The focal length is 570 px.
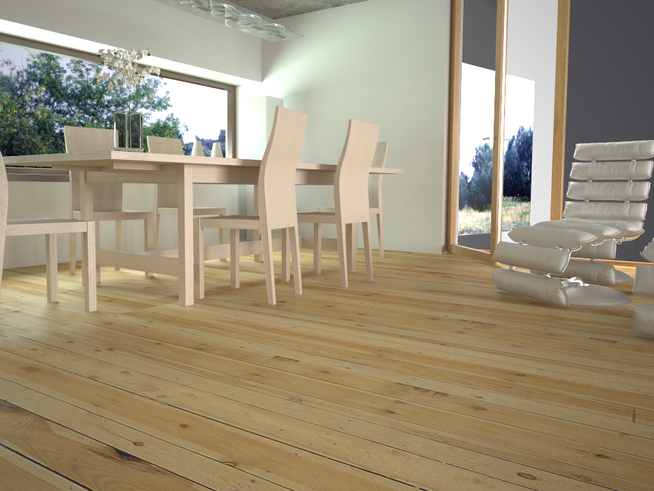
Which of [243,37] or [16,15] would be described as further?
[243,37]

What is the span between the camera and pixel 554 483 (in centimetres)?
117

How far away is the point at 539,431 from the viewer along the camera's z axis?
1.42 metres

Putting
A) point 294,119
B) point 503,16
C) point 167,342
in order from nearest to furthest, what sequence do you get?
point 167,342
point 294,119
point 503,16

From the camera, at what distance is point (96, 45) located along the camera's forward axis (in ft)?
15.5

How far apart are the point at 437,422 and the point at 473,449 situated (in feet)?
0.54

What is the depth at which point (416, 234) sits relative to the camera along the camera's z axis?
17.8 ft

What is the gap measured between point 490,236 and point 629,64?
1.74 meters

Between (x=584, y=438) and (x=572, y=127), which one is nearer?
(x=584, y=438)

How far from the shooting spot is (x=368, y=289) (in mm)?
3409

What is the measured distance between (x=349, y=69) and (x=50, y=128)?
2.84 meters

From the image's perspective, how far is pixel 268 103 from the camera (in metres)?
5.83

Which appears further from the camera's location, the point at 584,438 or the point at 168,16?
the point at 168,16

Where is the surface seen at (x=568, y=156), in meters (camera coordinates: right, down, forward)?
(2.03, -0.61, 4.76)

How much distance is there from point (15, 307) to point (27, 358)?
3.22 feet

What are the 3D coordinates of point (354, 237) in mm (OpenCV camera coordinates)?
(196, 65, 4081)

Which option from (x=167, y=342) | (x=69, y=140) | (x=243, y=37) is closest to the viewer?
(x=167, y=342)

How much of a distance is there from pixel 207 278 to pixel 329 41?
3.18 metres

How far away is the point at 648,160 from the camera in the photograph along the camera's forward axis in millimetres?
4435

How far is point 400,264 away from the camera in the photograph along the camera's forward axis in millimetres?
4508

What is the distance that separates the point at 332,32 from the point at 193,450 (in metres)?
5.18

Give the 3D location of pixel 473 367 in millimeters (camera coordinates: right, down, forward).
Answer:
(500, 473, 1930)

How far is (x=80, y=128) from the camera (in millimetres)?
3936
